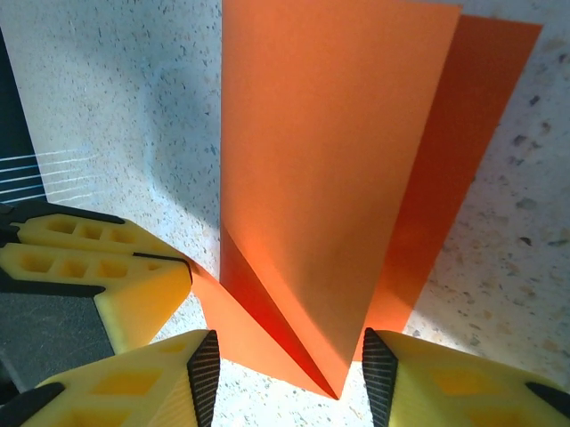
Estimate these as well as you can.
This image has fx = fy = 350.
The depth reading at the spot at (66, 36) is 273 millimetres.
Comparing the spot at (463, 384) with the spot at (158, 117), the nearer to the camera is the spot at (463, 384).
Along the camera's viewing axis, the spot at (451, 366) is 69 millimetres out.
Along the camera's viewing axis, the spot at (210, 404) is 86 millimetres out.
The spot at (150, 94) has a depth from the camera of 190 millimetres.
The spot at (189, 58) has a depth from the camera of 152 millimetres.
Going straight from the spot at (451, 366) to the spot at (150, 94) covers 188 millimetres.
